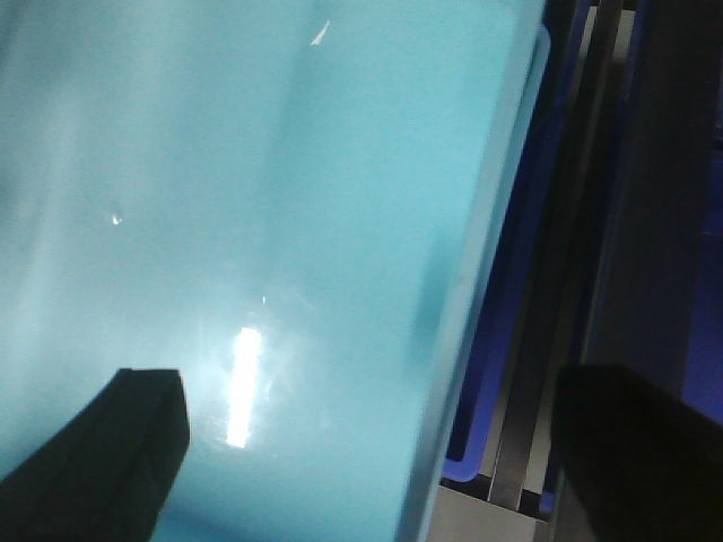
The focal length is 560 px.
depth of the point at 357,199
1. 375 millimetres
2. 628 millimetres
3. 1053 millimetres
4. 224 millimetres
Answer: 4. 224 millimetres
What's the camera's distance to the point at 350,447?
1. 334 millimetres
2. 218 millimetres
3. 142 millimetres
Answer: 2. 218 millimetres
How far back from the lens is the point at 49,245?
1. 118 millimetres
2. 57 millimetres
3. 244 millimetres
Answer: 3. 244 millimetres
If you measured from the camera, would the point at 337,392 or the point at 607,483 be closer?
1. the point at 607,483
2. the point at 337,392
Answer: 1. the point at 607,483
Please tell me the depth of the point at 685,54 as seen from the camera.
1. 399 millimetres
2. 252 millimetres
Answer: 2. 252 millimetres
100 millimetres — is the point at 414,424 closer than that to the camera?
1. No
2. Yes
Answer: 1. No
Roughly how far is the point at 685,54 from the point at 350,447 in the actual scene?
1. 619 millimetres
2. 225 millimetres
3. 373 millimetres
Answer: 2. 225 millimetres
